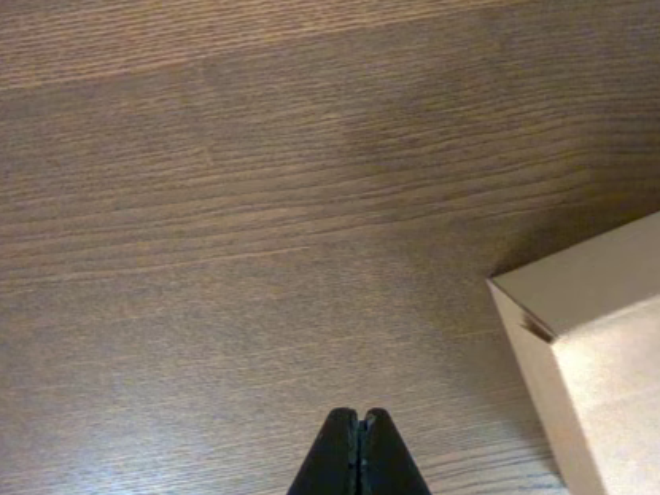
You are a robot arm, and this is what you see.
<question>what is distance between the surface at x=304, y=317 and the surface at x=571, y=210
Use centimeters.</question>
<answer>Approximately 15.2 centimeters.</answer>
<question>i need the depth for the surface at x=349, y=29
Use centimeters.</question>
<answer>It's roughly 26.0 centimeters from the lens.</answer>
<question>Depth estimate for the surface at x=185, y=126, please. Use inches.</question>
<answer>Its depth is about 10.8 inches.</answer>
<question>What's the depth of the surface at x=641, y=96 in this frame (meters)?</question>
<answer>I'd say 0.251 meters.</answer>
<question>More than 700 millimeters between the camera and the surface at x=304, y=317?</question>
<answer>no</answer>
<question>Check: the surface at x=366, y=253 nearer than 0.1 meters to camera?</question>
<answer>no</answer>
